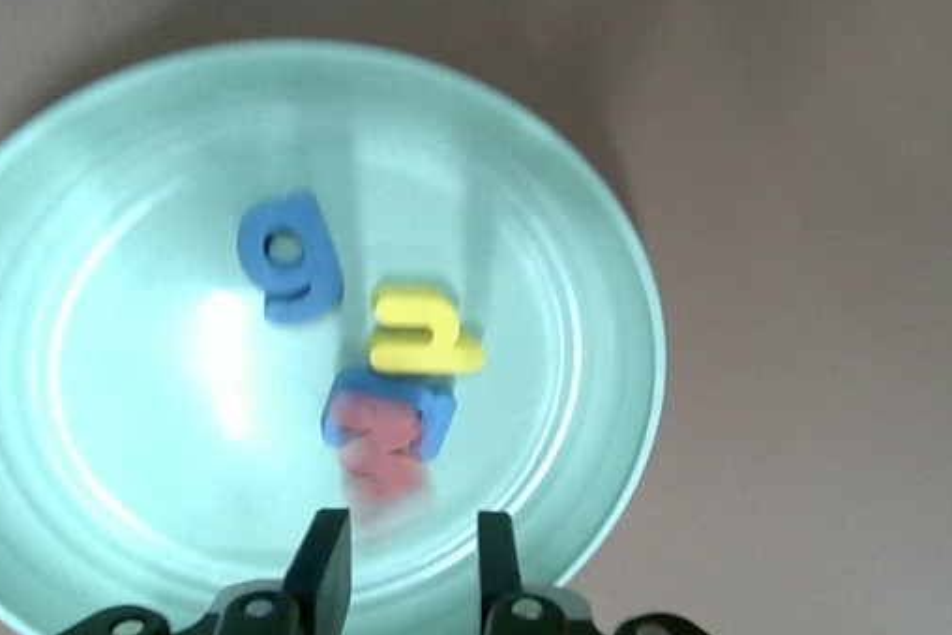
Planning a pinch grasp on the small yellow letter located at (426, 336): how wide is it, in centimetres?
3
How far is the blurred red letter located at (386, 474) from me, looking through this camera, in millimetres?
229
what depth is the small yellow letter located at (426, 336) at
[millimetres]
211
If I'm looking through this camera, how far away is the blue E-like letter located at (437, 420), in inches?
9
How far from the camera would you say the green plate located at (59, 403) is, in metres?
0.20
